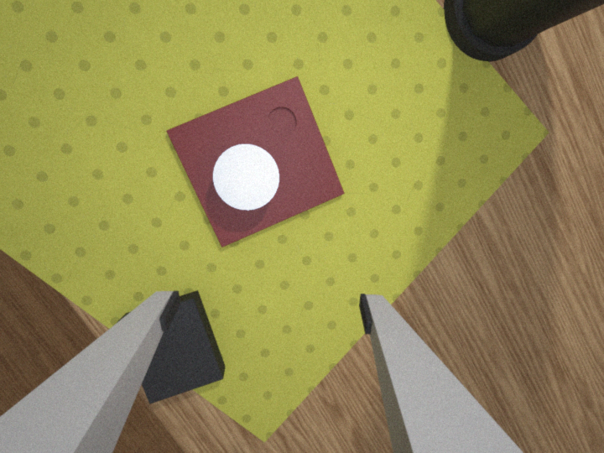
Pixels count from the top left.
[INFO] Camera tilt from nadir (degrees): 10 deg
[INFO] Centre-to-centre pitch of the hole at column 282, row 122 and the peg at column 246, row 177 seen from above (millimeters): 57 mm
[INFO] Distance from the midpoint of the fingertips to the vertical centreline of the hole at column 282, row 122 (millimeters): 93 mm
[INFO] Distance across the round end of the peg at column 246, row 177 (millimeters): 52 mm
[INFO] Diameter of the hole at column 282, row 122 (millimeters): 26 mm
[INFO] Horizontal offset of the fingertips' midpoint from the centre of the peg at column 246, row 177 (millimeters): 45 mm
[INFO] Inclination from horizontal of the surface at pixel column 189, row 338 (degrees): 0 deg
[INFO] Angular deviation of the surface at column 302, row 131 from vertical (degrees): 90 deg
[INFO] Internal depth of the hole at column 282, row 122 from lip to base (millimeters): 3 mm
